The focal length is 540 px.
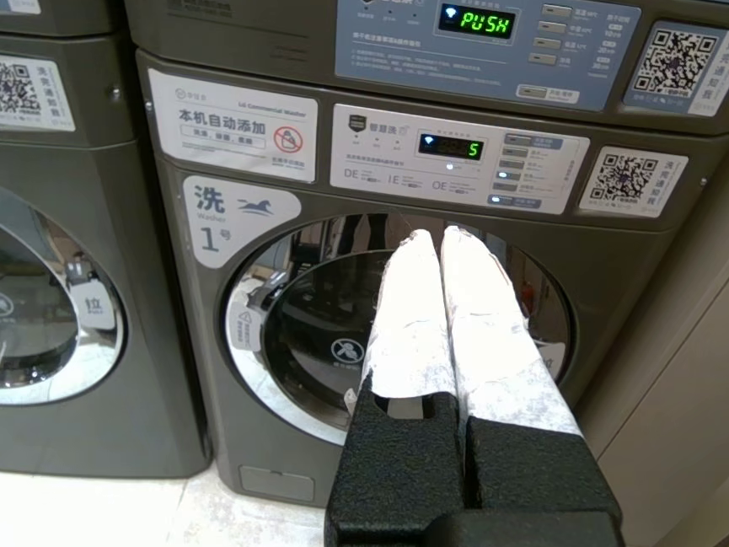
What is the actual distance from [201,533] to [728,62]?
1.235 metres

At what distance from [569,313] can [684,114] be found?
32.2cm

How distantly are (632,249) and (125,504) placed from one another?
1144mm

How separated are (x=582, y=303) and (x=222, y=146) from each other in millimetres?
525

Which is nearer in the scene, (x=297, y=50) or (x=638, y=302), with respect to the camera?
(x=297, y=50)

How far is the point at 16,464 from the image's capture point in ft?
3.967

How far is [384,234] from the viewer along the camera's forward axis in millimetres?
696

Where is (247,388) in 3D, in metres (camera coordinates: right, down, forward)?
(-0.197, 0.195, 0.945)

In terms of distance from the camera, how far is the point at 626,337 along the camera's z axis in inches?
33.83

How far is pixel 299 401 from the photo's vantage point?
0.944 metres

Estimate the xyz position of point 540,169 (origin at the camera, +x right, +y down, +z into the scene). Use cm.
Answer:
(20.0, -11.8, 61.0)

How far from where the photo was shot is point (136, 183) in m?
0.742

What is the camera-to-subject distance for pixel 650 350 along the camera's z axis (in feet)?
2.704

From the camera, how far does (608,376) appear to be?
917mm

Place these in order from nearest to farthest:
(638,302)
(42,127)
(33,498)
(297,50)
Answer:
(297,50)
(42,127)
(638,302)
(33,498)

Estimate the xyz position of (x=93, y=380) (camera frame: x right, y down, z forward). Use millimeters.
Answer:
(-473, 187, 988)

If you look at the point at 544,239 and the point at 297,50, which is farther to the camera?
the point at 544,239

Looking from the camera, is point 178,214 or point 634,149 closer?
point 634,149

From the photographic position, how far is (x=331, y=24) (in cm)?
52.4

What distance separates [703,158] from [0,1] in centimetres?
76.5

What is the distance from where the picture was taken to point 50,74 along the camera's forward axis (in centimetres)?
62.3

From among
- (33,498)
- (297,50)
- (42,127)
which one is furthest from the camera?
(33,498)

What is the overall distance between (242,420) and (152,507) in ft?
1.253
